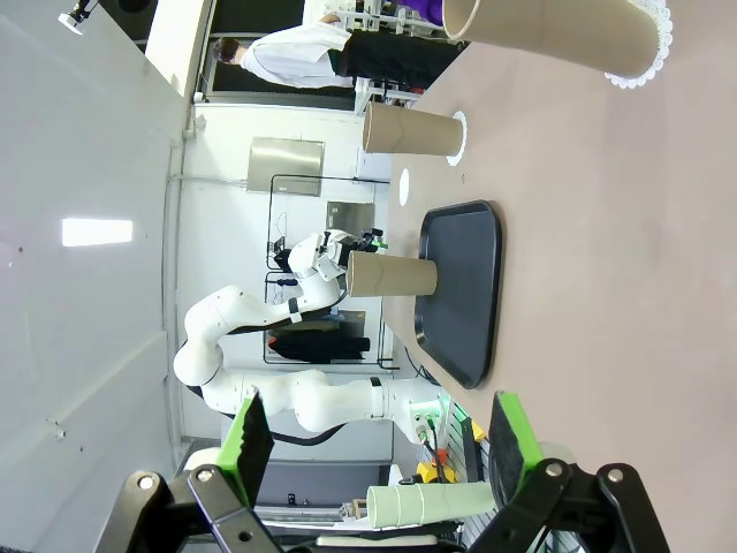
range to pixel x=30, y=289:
1.75 m
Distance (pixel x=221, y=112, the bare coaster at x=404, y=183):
3.95 m
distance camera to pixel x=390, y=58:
2.22 m
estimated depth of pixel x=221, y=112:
4.14 m
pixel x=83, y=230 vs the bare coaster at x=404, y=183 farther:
Pixel x=83, y=230
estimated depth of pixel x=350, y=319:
4.37 m
